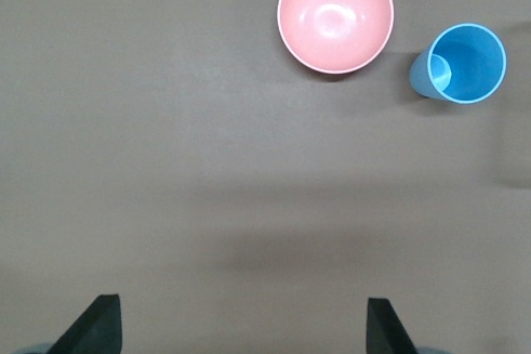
Question: Which way is the pink bowl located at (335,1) from the gripper, left or right? Tell me briefly.
Answer: Right, as far as I can tell.

Question: how far ahead along the gripper direction is the pink bowl
Tell me briefly.
Answer: About 38.2 cm.

